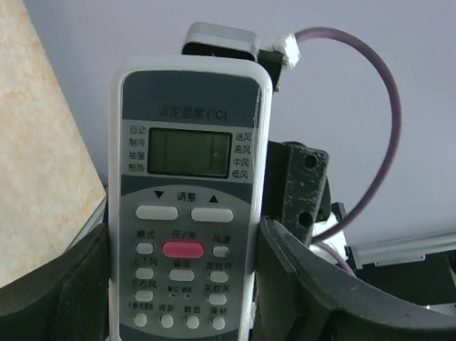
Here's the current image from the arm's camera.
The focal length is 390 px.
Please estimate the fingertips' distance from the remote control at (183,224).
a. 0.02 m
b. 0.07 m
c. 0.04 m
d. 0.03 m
a
